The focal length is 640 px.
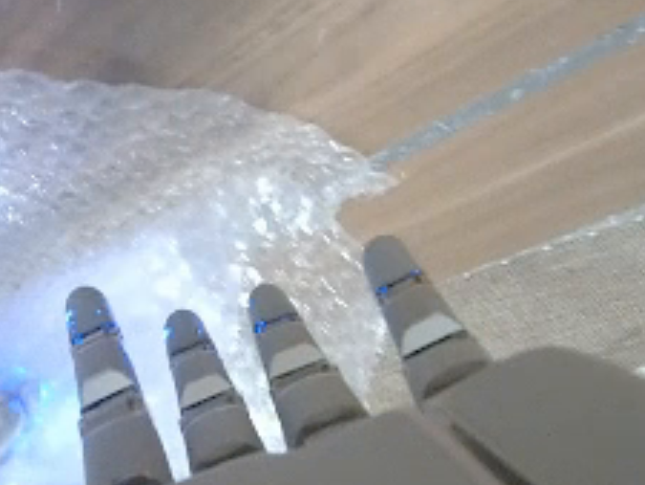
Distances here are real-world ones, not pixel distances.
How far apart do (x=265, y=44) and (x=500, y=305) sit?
0.403 meters

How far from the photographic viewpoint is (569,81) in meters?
0.312

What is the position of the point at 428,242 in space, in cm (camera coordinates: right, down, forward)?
(6.6, 0.2, 46.3)

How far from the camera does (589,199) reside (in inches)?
18.97

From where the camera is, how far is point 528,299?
22.12 inches

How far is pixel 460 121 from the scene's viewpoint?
31.3 cm

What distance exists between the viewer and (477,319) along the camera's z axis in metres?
0.573

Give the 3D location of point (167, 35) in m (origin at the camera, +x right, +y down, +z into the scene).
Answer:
(-0.047, -0.057, 0.191)

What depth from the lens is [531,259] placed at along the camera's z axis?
565 mm

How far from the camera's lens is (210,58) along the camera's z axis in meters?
0.208

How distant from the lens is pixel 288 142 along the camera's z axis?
0.250 meters

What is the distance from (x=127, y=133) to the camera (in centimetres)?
20.6

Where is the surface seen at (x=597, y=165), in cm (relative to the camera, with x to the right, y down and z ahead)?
(15.2, -3.9, 42.6)

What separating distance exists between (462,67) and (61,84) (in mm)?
155

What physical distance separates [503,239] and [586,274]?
81 millimetres
